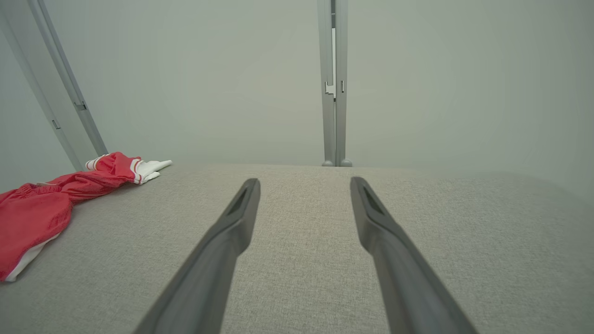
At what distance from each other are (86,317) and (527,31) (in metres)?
0.942

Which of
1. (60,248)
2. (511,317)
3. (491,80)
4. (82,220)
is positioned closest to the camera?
(511,317)

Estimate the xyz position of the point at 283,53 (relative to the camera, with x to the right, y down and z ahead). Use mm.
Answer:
(-40, -318, 645)

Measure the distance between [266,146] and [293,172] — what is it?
0.358 metres

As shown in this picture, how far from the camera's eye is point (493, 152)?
2.126ft

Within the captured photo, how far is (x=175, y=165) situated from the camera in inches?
21.42

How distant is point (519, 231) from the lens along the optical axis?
263mm

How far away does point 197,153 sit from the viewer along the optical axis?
85.5cm

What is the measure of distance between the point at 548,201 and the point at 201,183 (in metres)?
0.557

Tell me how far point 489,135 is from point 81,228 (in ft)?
3.083

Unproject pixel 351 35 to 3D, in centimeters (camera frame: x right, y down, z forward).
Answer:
(14.1, -34.3, 60.0)

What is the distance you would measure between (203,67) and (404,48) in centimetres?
58.3

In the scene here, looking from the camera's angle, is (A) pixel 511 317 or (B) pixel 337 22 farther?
(B) pixel 337 22

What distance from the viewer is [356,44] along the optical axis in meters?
0.606

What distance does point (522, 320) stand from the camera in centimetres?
17.9

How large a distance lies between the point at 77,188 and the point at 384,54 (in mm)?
741

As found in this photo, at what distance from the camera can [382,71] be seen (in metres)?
0.621

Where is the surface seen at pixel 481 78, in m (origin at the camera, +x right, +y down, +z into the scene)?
(0.475, -0.226, 0.576)

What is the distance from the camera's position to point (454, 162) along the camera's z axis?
68.5 cm

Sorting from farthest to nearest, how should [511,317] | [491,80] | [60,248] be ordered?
[491,80] > [60,248] > [511,317]

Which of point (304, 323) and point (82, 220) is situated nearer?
point (304, 323)

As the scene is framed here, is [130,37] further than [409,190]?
Yes

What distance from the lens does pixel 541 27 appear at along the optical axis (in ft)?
1.645
